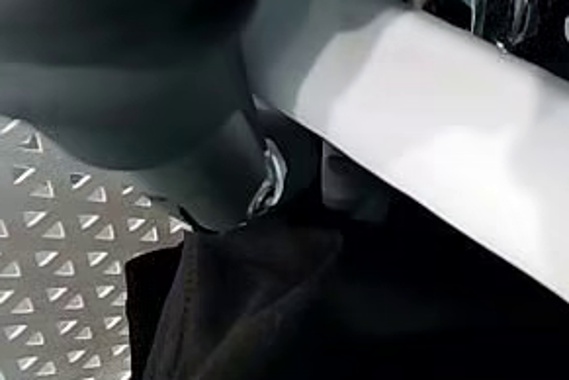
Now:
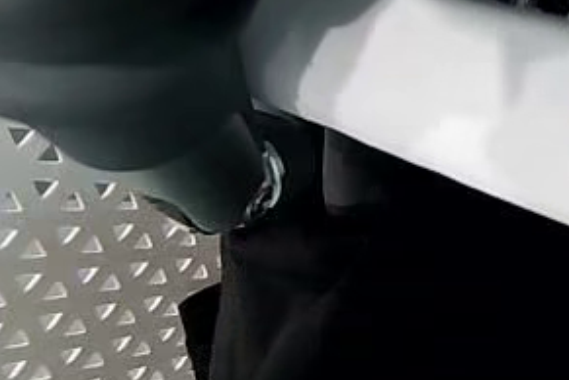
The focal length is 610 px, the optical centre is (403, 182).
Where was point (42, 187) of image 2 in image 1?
hidden
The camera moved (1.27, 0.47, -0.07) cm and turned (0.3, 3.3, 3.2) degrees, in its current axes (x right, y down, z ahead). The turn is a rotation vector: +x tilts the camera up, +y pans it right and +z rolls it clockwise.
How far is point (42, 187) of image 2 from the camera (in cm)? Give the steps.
Match in image 1: hidden, so can't triangulate
Estimated depth ~ 16.5 cm
